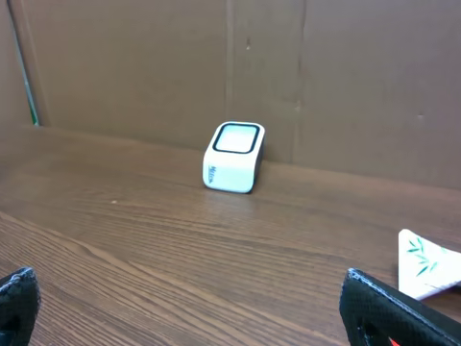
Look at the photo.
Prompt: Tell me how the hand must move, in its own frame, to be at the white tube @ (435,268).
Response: right by 9.5 in, then down by 5.5 in, then forward by 6.5 in

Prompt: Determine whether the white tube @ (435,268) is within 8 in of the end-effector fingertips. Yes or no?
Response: no

